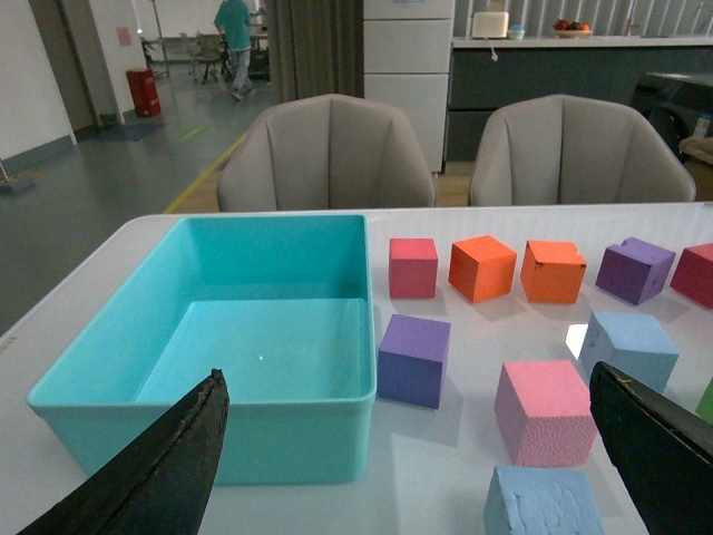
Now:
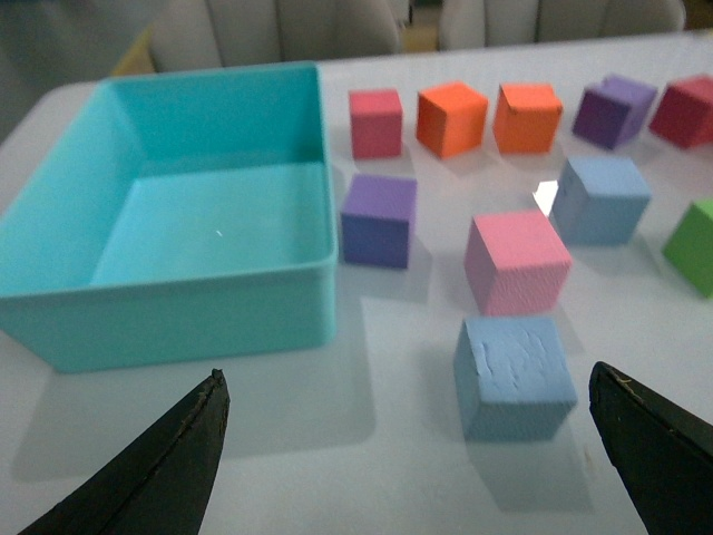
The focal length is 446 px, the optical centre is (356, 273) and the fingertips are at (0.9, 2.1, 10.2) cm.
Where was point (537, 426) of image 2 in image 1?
out of view
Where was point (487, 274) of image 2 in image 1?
[518, 422]
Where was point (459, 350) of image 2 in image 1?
[490, 499]
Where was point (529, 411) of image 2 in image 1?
out of view
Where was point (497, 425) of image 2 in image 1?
out of view
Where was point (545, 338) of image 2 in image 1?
[579, 494]
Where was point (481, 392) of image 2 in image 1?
out of view
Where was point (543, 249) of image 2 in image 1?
[573, 400]
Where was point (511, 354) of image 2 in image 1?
[544, 509]
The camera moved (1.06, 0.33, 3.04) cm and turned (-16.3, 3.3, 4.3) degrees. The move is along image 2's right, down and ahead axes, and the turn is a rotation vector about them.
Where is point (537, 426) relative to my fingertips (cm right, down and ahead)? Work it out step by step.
Match in image 1: out of view, so can't triangulate
Depth by eye ≈ 27.5 cm
Right of the camera ≈ 11.3 cm
Down from the camera ≈ 9.5 cm
Offset = (right, down, depth) − fingertips = (11.3, 9.5, 27.5) − (0.9, 2.1, 10.2) = (10.4, 7.4, 17.3) cm
Would the fingertips close on that exact spot? no
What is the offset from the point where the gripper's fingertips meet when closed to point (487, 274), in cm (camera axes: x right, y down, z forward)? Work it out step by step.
Match in image 1: (518, 422)
Lens distortion: small
Corrected for the turn = (518, 422) rotated by (16.3, -3.3, -4.3) degrees = (488, 278)
Disparity in y = 278 − 274 = 4 px, too small to triangulate
Depth by eye ≈ 34.0 cm
Right of the camera = (x − centre x) × depth / focal length = (487 − 356) × 34.0 / 446 = 10.0 cm
Down from the camera = (y − centre y) × depth / focal length = (274 − 273) × 34.0 / 446 = 0.1 cm
Offset = (right, down, depth) − fingertips = (10.0, 0.1, 34.0) − (0.9, 2.1, 10.2) = (9.1, -2.0, 23.8) cm
Would the fingertips close on that exact spot? no
